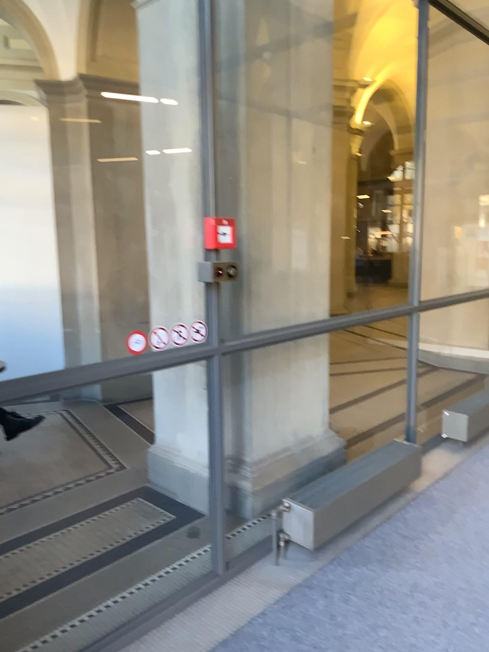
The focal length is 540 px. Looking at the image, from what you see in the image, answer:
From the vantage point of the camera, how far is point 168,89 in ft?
10.3

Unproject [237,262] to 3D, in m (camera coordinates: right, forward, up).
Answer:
(-0.04, 3.09, 0.32)

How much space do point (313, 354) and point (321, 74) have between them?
6.04 feet

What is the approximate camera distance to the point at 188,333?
2371mm

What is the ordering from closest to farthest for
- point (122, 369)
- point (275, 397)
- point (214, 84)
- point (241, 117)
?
point (122, 369) < point (214, 84) < point (241, 117) < point (275, 397)

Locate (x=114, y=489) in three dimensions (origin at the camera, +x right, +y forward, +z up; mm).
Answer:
(-863, 3617, -1139)

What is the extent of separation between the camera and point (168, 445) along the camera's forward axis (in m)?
3.56

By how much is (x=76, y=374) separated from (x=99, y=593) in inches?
47.6

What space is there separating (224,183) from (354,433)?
277cm

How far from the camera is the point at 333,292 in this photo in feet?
13.3

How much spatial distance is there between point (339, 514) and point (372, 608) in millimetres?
567

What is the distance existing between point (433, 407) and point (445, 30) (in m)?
2.92

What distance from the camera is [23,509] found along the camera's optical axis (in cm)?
332

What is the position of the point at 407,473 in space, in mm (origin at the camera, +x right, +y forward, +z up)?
(1072, 3529, -1012)

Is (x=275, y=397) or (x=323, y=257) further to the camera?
(x=323, y=257)

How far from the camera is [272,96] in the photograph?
10.5 feet

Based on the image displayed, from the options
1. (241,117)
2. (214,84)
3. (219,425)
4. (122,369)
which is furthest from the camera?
(241,117)

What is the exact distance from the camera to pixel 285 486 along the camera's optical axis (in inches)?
136

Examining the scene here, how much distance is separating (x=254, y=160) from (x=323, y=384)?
164 cm

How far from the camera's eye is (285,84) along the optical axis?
3270 mm

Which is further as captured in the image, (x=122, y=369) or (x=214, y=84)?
(x=214, y=84)

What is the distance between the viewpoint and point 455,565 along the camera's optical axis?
268 cm
